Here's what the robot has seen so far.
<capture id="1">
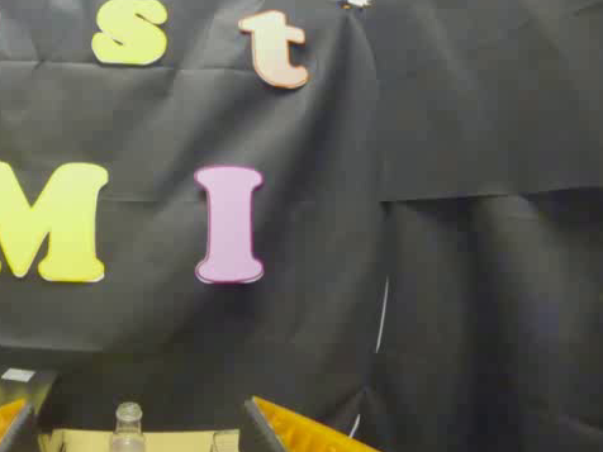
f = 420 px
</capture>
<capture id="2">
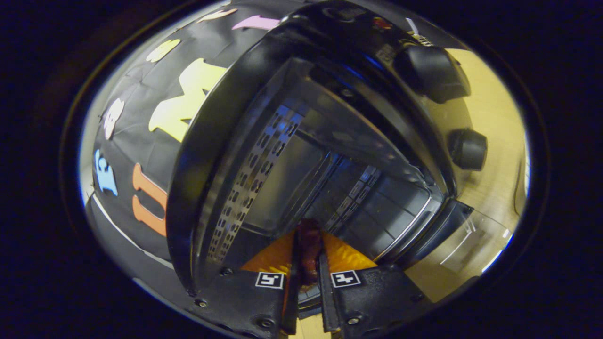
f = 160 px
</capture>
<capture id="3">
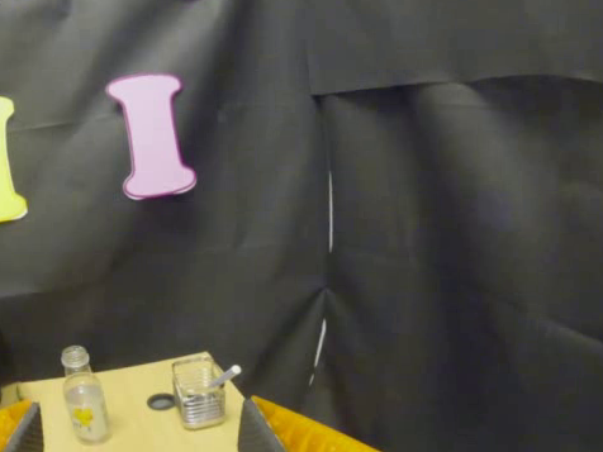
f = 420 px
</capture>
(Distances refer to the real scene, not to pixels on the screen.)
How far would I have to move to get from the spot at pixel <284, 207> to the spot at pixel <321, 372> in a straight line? Approx. 22.3 inches
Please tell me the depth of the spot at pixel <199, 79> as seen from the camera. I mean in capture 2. Approx. 12.7 inches
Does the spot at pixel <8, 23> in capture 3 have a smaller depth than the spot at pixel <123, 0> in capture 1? Yes
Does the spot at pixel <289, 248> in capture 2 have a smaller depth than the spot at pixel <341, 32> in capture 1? Yes
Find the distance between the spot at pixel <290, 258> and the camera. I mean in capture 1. Approx. 39.7 inches
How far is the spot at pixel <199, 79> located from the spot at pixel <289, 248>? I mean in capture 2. Approx. 23.4 inches
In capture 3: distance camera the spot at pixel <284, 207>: Approx. 39.8 inches
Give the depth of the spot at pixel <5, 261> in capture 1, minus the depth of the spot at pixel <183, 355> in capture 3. -7.9 inches
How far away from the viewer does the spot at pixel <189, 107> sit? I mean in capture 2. Approx. 13.6 inches
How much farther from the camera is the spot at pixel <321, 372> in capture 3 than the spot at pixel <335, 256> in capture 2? 41.8 inches
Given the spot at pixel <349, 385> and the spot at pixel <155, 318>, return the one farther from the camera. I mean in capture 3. The spot at pixel <349, 385>
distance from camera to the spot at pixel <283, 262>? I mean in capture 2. Approx. 3.1 inches
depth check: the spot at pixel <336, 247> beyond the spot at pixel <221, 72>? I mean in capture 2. No
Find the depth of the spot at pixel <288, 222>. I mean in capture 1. Approx. 40.1 inches
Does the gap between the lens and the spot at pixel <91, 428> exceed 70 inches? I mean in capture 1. No
